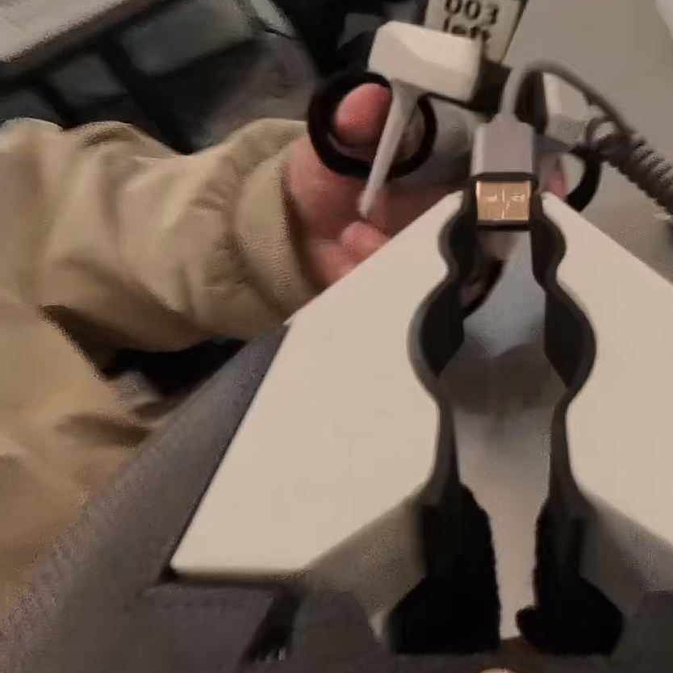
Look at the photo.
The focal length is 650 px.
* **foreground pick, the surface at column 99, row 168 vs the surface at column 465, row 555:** the surface at column 465, row 555
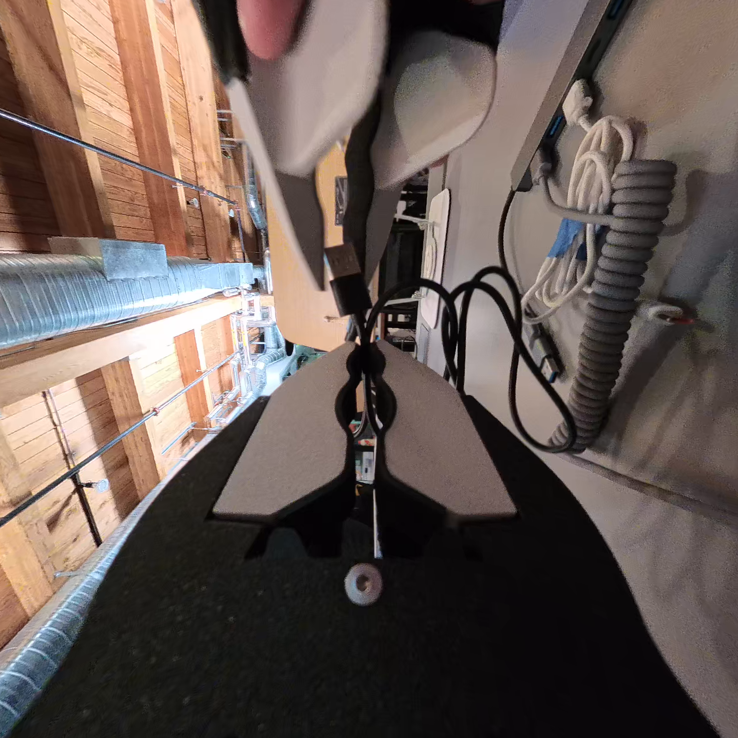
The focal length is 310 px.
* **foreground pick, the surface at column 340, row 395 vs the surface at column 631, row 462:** the surface at column 340, row 395
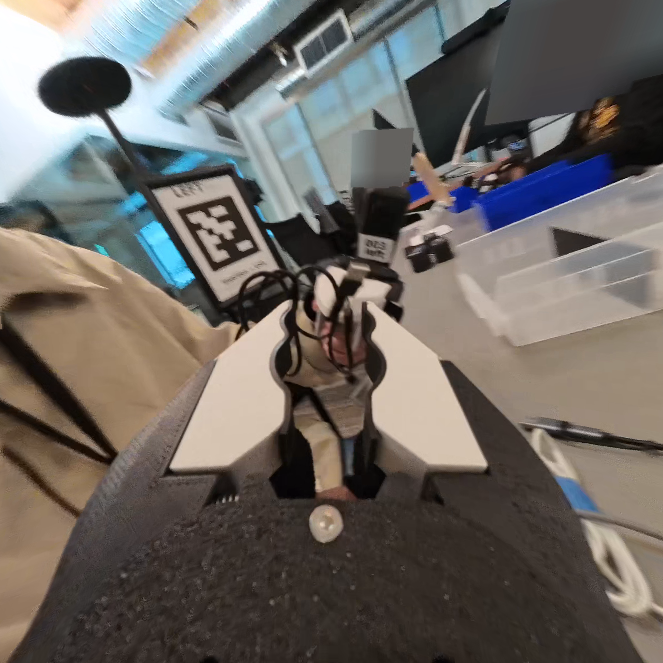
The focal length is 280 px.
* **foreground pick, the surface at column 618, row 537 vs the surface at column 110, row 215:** the surface at column 618, row 537
